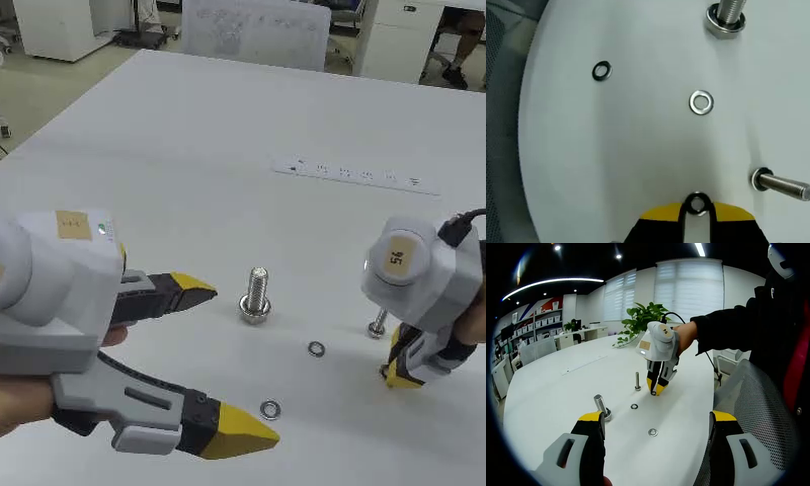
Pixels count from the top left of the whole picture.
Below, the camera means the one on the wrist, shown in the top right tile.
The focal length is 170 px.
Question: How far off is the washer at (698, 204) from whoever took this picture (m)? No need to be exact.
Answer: approximately 0.11 m

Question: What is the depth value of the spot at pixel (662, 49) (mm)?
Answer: approximately 139 mm

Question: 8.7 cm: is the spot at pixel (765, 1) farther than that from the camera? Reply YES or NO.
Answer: YES

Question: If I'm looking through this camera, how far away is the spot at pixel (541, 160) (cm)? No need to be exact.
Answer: approximately 14 cm

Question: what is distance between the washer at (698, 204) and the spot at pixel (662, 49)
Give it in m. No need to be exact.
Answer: approximately 0.13 m

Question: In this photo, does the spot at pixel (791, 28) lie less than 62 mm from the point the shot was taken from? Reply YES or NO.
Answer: NO

